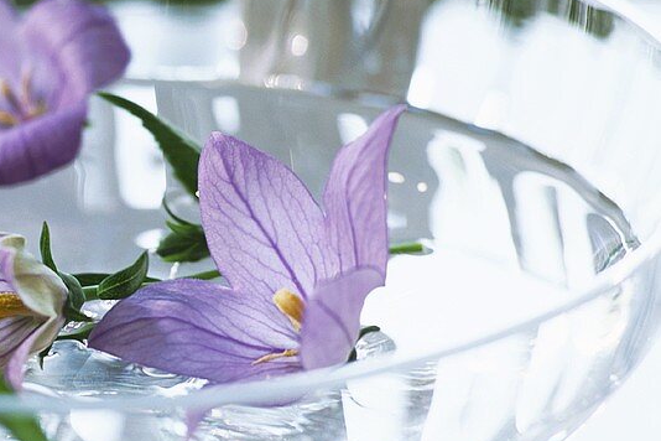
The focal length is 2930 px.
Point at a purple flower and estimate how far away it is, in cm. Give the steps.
Pixel: (266, 266)
Edge pixels: (144, 364), (402, 109)
Size in pixels = sqrt((402 - 144)**2 + (364 - 109)**2) = 363 px
Actual size ~ 6.0 cm
Depth = focal length * actual size / size in pixels = 2930 * 6.0 / 363 = 48.4 cm
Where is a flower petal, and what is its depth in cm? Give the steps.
Pixel: (198, 331)
Edge pixels: (100, 322), (296, 342)
Size in pixels = sqrt((296 - 100)**2 + (342 - 322)**2) = 197 px
Actual size ~ 3.2 cm
Depth = focal length * actual size / size in pixels = 2930 * 3.2 / 197 = 47.6 cm
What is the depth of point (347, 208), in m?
0.480
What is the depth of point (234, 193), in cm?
48.8
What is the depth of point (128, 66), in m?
0.596
